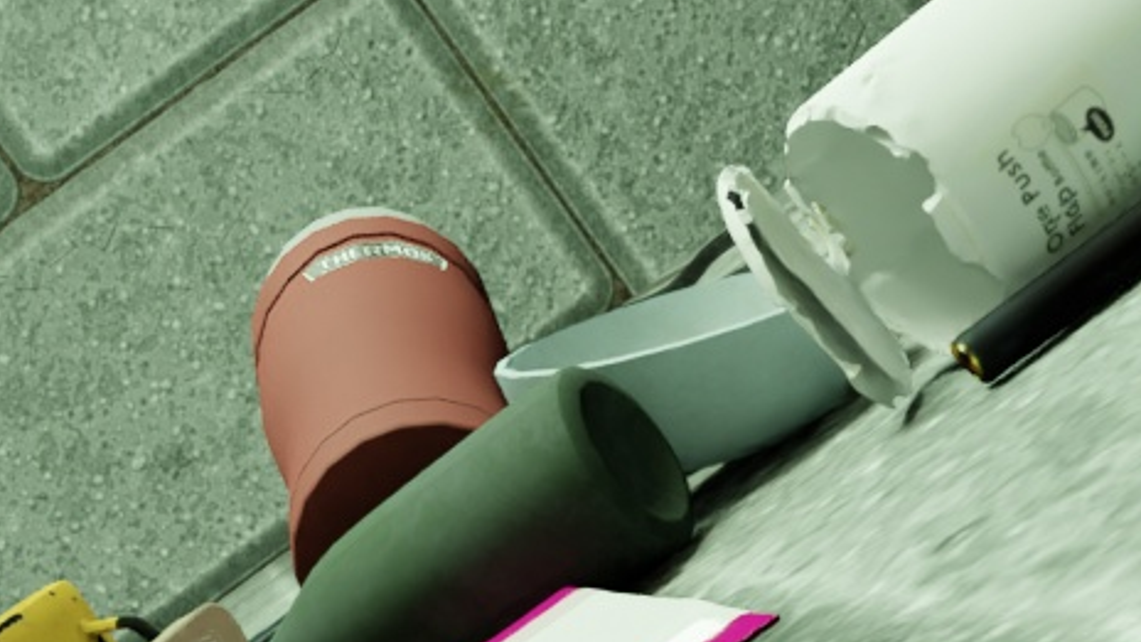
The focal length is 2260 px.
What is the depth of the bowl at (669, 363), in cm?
63.3
